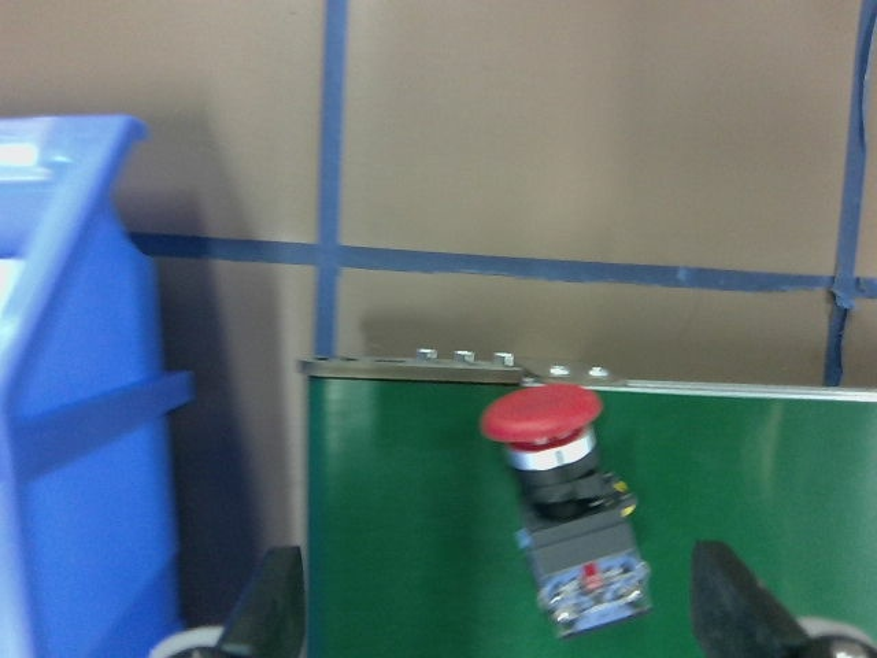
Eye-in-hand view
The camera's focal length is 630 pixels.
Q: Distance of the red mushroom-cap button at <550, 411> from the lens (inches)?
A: Somewhere near 9.0 in.
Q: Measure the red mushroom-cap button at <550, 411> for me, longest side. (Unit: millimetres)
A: It measures roughly 44 mm.
